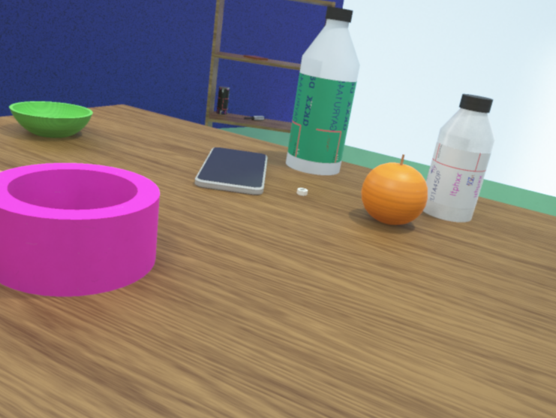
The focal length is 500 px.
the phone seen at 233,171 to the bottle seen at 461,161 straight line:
0.23 m.
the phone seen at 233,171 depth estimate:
0.54 m.
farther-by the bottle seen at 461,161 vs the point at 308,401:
0.26 m.
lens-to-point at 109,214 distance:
0.29 m.
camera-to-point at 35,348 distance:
0.24 m.
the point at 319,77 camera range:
0.57 m.
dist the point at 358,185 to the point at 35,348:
0.42 m.
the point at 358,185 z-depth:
0.59 m.
